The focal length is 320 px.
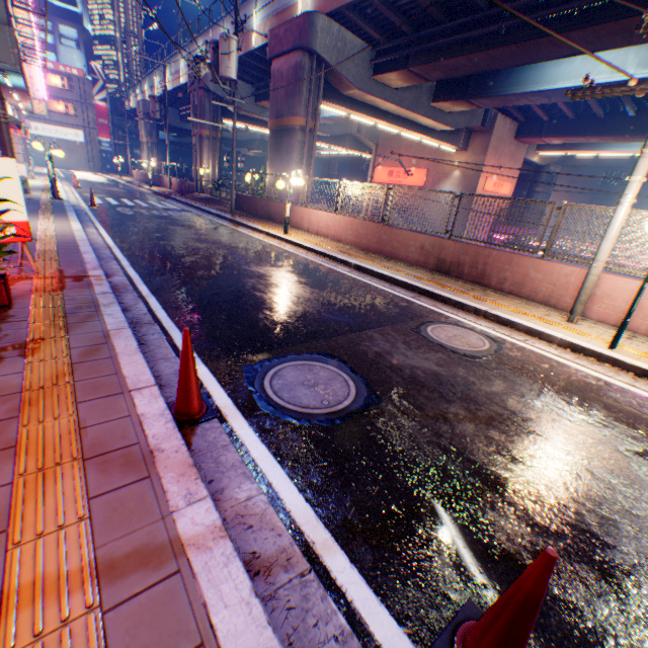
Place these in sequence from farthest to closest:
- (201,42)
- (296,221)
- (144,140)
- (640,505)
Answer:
(144,140)
(201,42)
(296,221)
(640,505)

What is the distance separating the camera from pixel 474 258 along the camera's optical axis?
8.74m

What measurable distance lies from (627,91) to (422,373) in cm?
638

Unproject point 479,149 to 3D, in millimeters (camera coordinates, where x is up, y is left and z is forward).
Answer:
(14125, -12569, 26203)

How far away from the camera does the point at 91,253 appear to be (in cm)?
682

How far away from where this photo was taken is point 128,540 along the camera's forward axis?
173 cm

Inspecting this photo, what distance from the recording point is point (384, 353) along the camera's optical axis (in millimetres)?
4703

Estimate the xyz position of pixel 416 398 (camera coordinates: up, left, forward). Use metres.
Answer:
(-0.86, -1.07, 3.74)

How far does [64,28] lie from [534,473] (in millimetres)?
94597

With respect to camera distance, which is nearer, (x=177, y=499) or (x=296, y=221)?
(x=177, y=499)

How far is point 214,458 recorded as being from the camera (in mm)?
2551

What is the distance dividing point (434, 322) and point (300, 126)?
15070 millimetres

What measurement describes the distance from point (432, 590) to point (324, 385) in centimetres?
213

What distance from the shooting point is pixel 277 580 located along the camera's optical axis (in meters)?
1.82

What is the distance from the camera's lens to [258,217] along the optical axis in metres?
17.8

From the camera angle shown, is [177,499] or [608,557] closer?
[177,499]

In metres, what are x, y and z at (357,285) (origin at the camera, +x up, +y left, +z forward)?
(0.98, -0.85, 8.12)

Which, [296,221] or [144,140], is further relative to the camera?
[144,140]

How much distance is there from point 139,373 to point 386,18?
1918cm

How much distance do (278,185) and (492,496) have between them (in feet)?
39.0

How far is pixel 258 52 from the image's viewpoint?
20.9 m

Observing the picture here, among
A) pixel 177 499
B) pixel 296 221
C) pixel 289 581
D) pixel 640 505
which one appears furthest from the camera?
pixel 296 221

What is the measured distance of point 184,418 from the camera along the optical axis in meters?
2.85
